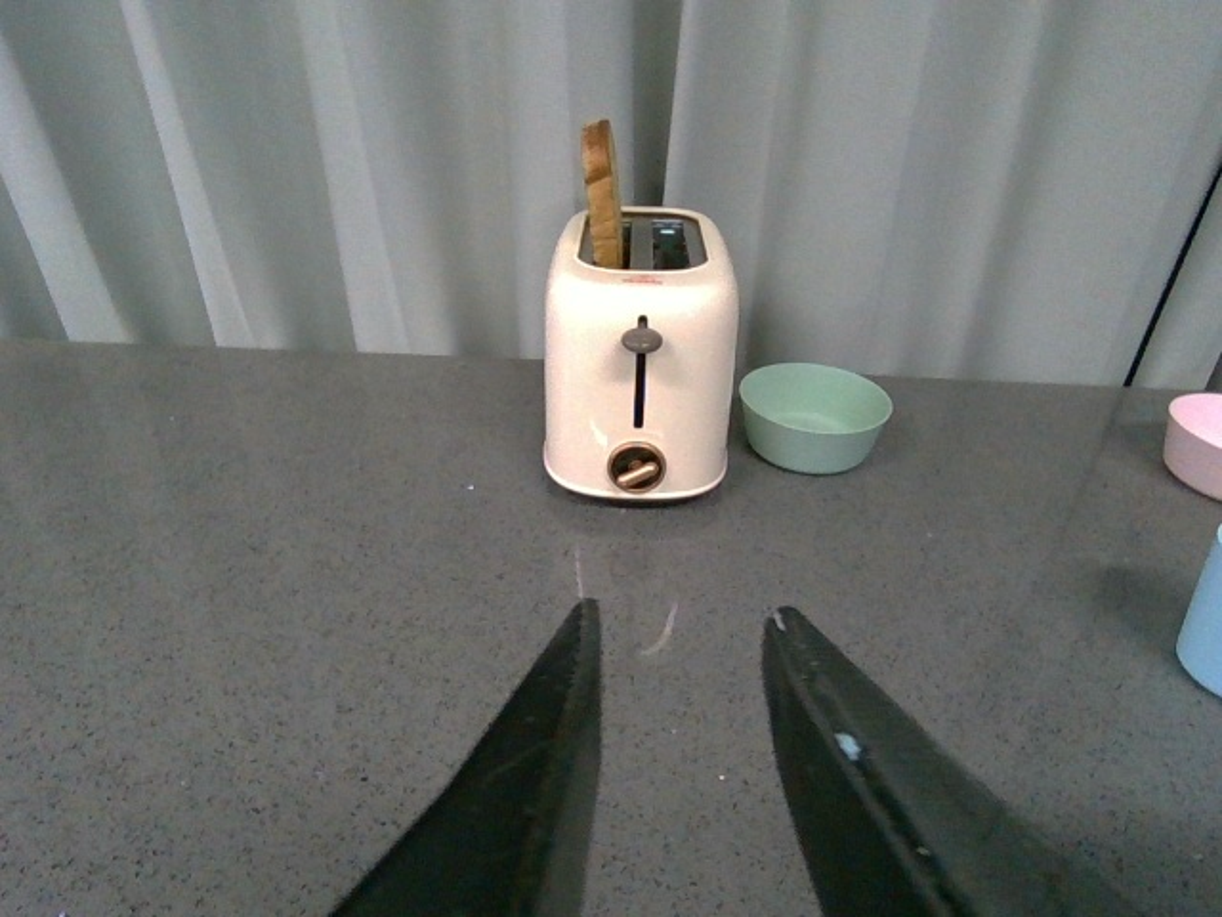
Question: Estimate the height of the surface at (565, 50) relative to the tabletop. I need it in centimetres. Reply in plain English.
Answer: It's 28.3 cm up.

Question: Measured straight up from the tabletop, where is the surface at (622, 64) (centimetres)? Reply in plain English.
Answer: It's 27.3 cm up.

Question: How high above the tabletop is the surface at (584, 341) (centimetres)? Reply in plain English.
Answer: It's 13.3 cm up.

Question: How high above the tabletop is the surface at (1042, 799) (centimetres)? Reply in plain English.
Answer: It's 0.0 cm up.

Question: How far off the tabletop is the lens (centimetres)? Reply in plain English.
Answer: The camera is at 31.3 cm.

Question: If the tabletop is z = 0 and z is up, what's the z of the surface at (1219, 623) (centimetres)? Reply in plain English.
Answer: Its height is 4.1 cm.

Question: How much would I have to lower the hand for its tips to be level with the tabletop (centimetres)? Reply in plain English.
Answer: The tips are 24.2 cm up.

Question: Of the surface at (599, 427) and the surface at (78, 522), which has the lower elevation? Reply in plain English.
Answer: It's the surface at (78, 522).

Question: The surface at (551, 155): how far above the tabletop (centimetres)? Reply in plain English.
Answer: Its height is 20.4 cm.

